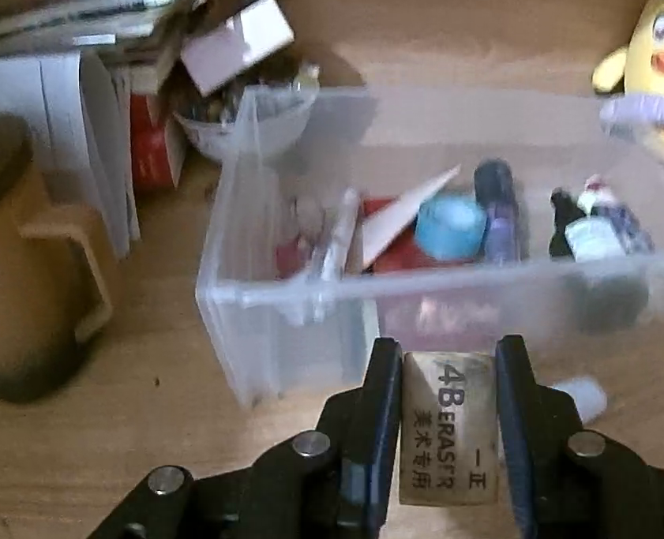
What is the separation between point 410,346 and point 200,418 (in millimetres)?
104

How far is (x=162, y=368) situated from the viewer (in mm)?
235

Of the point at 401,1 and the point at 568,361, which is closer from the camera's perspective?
the point at 568,361

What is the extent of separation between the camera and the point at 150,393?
22.5 cm

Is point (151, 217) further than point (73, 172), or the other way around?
point (151, 217)

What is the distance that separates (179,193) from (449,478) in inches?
11.35

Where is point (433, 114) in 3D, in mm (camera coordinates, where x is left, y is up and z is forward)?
(-61, 98, 289)

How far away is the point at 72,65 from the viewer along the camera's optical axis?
0.200 metres

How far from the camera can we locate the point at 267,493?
0.231ft

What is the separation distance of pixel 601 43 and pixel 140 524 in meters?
0.505

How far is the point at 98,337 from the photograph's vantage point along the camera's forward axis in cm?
24.8

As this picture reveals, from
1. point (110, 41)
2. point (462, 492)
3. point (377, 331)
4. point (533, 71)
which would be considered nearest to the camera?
point (462, 492)

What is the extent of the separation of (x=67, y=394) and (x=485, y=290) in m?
0.212

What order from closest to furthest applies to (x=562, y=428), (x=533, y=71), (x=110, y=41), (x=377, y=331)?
1. (x=562, y=428)
2. (x=377, y=331)
3. (x=110, y=41)
4. (x=533, y=71)

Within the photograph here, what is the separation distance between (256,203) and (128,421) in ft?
0.445

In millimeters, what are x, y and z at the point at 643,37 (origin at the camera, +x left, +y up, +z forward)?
(-265, 206, 326)

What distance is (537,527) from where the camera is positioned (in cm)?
6.2

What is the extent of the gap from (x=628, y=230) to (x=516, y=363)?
0.694 ft

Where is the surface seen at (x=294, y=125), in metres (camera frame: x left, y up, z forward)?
(0.025, 0.088, 0.292)

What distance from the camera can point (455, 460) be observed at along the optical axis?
0.108 m

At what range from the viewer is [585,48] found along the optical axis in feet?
1.274

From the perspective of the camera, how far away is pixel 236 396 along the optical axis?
0.693 ft

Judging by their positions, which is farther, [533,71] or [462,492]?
[533,71]
